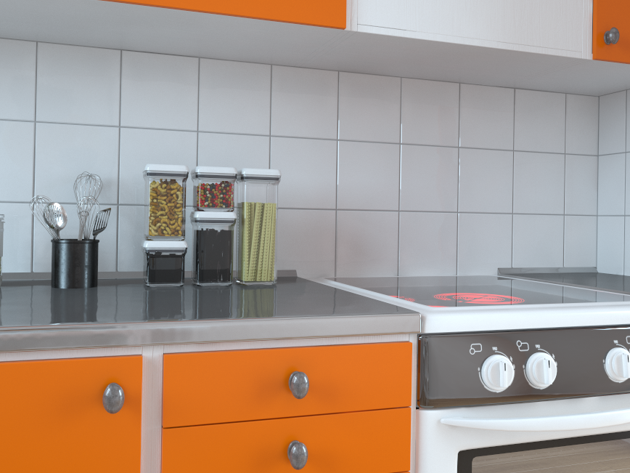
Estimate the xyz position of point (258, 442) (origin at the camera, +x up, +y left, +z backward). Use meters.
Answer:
(-0.31, 0.08, -0.97)

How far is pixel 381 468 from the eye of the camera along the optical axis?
104 centimetres

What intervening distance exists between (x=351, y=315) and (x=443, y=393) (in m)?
0.21

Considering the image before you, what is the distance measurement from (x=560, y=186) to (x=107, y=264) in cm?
133

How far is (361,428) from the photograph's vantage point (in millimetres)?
1028

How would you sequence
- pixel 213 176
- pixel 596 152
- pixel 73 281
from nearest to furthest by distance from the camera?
pixel 73 281
pixel 213 176
pixel 596 152

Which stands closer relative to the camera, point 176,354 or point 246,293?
point 176,354

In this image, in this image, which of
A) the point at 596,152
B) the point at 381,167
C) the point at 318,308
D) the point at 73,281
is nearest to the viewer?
the point at 318,308

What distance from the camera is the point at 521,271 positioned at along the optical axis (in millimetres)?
1916

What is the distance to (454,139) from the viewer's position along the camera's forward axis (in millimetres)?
1836

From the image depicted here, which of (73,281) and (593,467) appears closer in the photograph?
(593,467)

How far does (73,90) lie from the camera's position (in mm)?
1493

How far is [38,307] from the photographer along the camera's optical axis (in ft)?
3.38

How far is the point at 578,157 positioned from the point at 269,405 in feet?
4.69

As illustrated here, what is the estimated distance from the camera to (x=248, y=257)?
1431 millimetres

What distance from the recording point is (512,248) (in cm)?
191

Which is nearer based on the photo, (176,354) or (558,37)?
(176,354)

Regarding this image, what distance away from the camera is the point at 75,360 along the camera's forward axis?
2.89 ft

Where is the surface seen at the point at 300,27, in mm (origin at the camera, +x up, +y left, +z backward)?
(436, 31, -1333)

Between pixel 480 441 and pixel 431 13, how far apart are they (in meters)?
0.89

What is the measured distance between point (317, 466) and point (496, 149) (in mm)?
1197

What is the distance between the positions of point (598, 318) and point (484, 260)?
0.71 m

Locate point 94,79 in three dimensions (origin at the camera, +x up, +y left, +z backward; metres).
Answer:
(0.37, 0.52, -1.51)
